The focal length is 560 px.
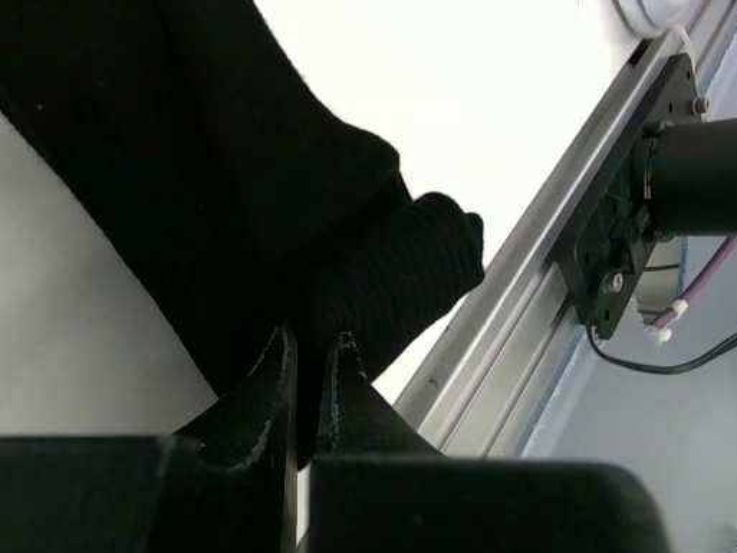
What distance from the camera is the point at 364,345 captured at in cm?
15.2

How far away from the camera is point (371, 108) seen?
188mm

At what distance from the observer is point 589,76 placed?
298 millimetres

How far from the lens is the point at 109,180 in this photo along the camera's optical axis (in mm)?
128

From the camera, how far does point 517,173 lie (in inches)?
9.99

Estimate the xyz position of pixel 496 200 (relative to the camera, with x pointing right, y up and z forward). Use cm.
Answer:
(5.4, 3.2, 24.3)

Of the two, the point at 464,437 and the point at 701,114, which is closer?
the point at 464,437

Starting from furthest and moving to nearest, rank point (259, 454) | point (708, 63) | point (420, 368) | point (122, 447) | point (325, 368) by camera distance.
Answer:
point (708, 63) → point (420, 368) → point (325, 368) → point (259, 454) → point (122, 447)

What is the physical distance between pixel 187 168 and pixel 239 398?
72 millimetres

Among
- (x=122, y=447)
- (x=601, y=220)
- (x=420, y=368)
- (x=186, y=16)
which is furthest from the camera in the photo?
(x=601, y=220)

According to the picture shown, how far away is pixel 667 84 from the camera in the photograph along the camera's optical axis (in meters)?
0.342

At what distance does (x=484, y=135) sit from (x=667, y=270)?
22.4 centimetres

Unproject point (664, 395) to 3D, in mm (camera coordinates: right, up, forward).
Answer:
(206, -83, 398)

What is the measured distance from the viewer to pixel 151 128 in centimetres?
13.5

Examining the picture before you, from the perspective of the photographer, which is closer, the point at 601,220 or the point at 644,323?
the point at 601,220

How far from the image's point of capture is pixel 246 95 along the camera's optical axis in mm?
148

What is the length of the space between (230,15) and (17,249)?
0.256ft

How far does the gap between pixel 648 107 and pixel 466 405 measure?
8.48 inches

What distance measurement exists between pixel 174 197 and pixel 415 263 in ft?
0.219

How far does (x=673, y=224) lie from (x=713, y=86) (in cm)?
18.3

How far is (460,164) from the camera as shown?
0.733ft

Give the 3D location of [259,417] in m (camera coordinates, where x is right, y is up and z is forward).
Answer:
(-0.017, -0.022, 0.086)

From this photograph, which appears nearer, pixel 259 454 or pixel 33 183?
pixel 259 454
